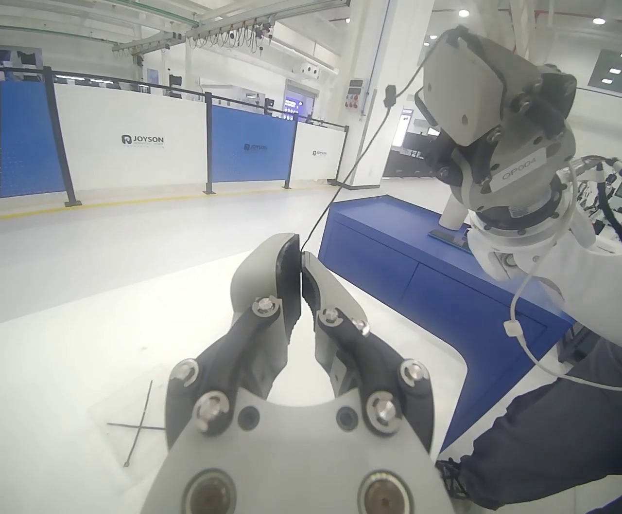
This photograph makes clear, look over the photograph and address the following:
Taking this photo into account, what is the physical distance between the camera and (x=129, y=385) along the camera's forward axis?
1.033ft

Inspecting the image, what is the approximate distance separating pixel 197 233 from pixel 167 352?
193.6cm

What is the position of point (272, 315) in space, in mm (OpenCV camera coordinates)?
(-11, 21, 85)

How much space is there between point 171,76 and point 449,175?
446.5 centimetres

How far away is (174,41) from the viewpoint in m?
4.32

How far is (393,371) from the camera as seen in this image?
0.07m

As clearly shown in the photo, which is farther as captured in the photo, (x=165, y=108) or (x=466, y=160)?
(x=165, y=108)

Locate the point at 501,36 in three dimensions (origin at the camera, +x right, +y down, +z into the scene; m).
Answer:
(4.377, -4.830, 4.470)

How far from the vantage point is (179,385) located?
0.210ft

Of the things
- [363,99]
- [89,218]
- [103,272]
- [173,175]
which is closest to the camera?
[103,272]

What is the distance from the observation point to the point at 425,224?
789 millimetres

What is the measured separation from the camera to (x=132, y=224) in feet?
6.72

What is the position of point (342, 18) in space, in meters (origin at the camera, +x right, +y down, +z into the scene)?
(0.728, -4.290, 3.927)

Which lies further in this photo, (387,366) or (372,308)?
(372,308)

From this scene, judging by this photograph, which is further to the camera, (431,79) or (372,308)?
(372,308)

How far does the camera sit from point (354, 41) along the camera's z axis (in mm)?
3677

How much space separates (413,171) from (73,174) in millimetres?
6163

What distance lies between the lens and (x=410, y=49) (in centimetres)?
360.2

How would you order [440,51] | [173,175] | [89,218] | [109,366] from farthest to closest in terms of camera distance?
[173,175], [89,218], [109,366], [440,51]

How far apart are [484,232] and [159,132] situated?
3.06 meters

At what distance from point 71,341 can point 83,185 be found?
8.785ft

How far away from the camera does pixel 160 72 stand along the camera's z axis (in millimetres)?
4477

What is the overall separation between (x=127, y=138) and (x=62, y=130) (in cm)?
51.8
